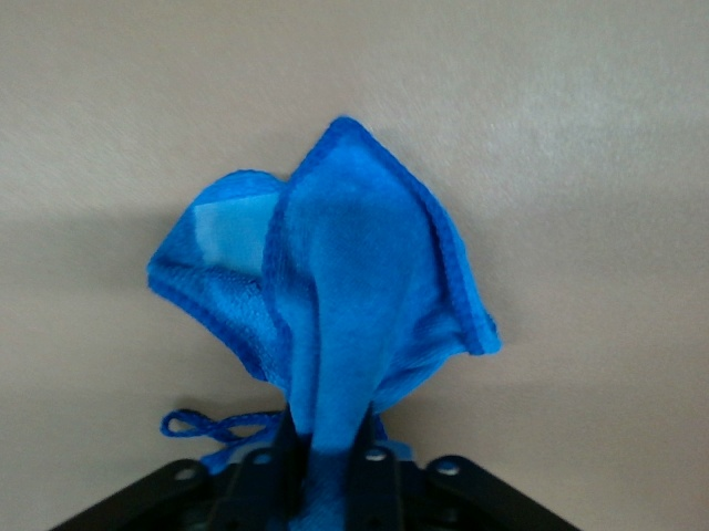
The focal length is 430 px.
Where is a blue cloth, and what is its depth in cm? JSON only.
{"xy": [330, 276], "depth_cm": 13.3}
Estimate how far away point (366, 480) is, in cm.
10.2
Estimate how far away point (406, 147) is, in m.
0.146
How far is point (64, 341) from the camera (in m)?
0.165
